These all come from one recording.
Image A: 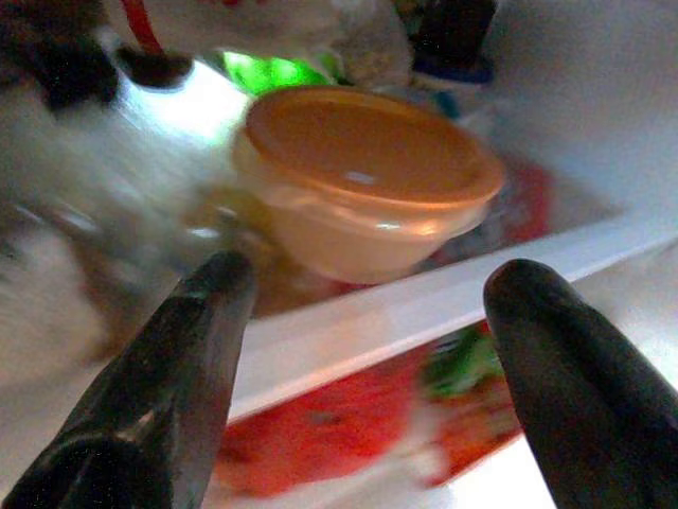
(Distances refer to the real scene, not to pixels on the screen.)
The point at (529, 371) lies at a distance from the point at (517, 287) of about 1.8 cm.
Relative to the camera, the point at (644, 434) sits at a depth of 5.6 cm.
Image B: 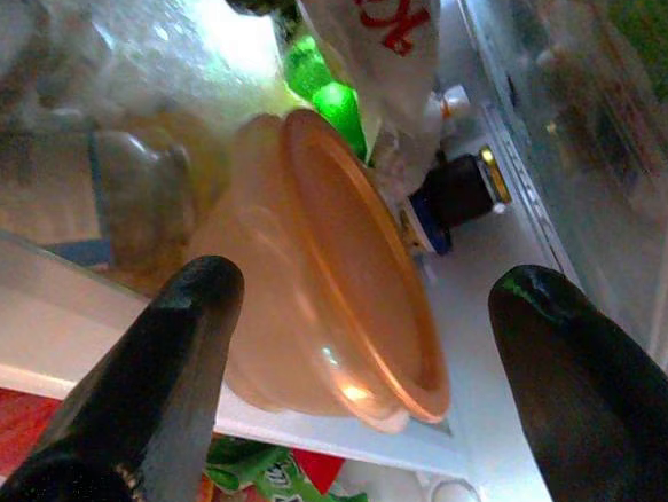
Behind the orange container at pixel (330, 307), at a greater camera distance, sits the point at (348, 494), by 35.0 cm.
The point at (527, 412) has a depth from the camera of 8.7 cm.
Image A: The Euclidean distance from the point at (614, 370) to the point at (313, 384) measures 11.8 cm.
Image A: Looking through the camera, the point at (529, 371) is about 8.1 cm away.
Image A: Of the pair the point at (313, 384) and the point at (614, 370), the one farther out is the point at (313, 384).
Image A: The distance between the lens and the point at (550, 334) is 7.5 cm.
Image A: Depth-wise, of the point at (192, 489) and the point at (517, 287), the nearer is the point at (192, 489).
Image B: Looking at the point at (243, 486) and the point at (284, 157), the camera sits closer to the point at (284, 157).
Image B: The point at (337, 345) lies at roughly 14.4 cm from the camera.
